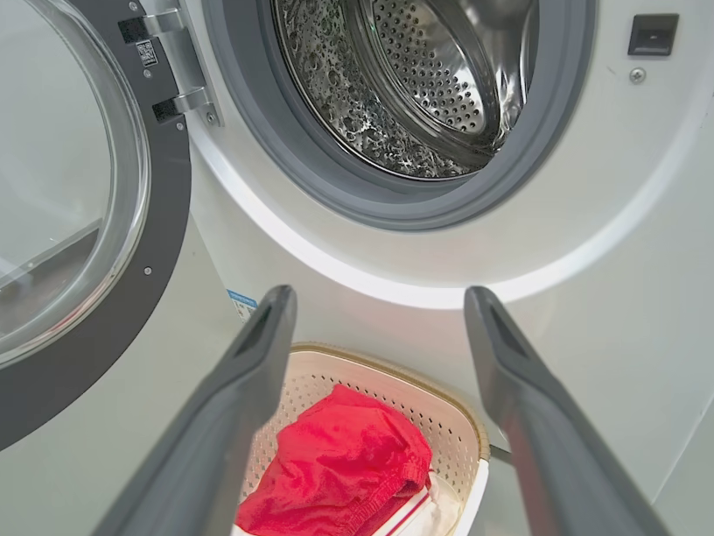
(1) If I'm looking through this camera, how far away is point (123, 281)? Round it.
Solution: 16 in
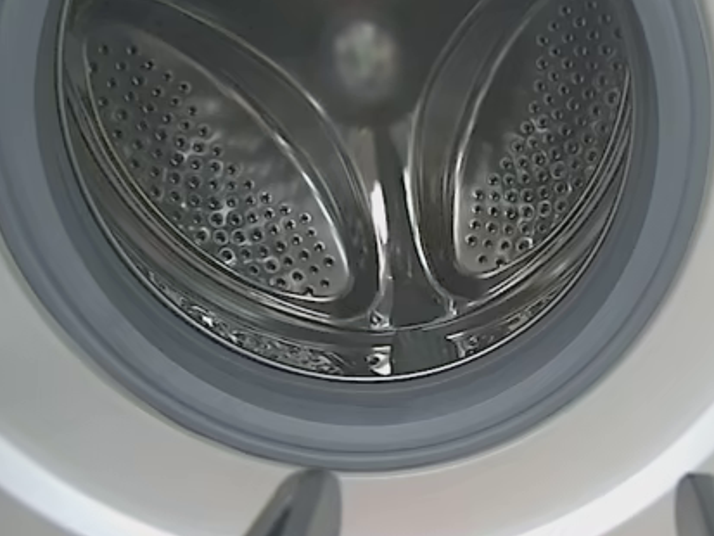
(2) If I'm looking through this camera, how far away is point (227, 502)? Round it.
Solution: 18 in
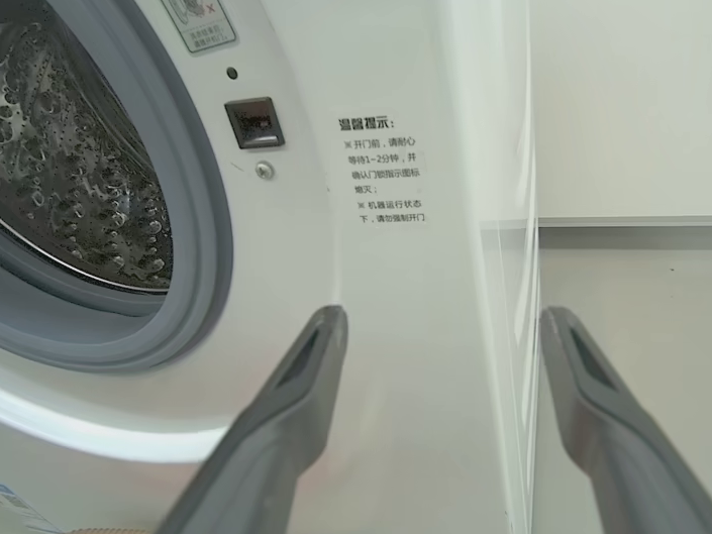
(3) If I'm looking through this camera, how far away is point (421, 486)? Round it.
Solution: 13 in
